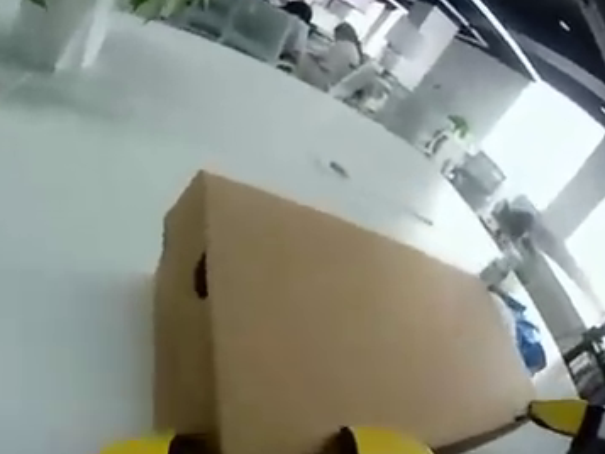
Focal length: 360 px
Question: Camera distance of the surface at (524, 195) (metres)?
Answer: 4.309 metres

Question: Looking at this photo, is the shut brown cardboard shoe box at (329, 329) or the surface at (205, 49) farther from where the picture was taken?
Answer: the surface at (205, 49)

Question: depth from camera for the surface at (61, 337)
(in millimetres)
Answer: 161 millimetres

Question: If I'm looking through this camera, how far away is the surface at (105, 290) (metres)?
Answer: 0.201 metres

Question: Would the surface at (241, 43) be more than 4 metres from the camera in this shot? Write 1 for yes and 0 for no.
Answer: 0

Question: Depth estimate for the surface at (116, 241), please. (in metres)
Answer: 0.235 metres

